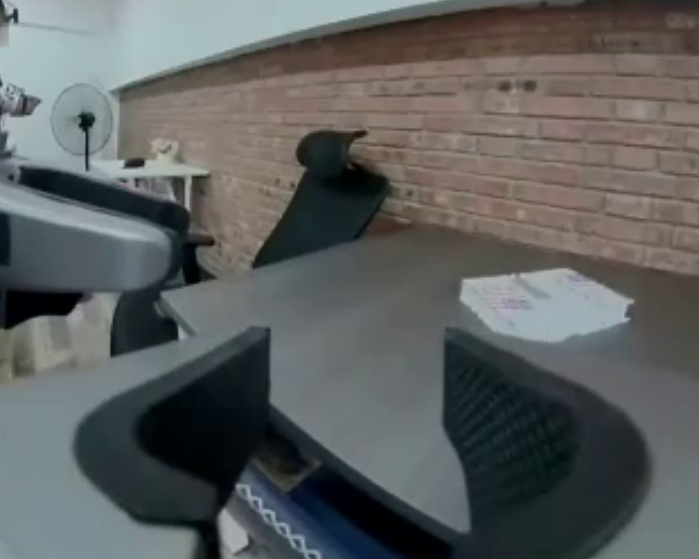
Query: In this picture, how far from the camera is the spot at pixel (294, 364)? Answer in a sentence.
Result: The estimated depth of the spot at pixel (294, 364) from the camera is 42cm.
Query: how far away is the spot at pixel (305, 174) from the camera in this shot
Answer in a sentence.
Result: Seen from the camera, the spot at pixel (305, 174) lies at a depth of 126cm.
Query: Can you tell me whether the spot at pixel (420, 28) or the spot at pixel (208, 134) is closer to the camera? Answer in a sentence.
Result: Weighing the spot at pixel (420, 28) against the spot at pixel (208, 134) for camera distance, the nearer is the spot at pixel (420, 28).
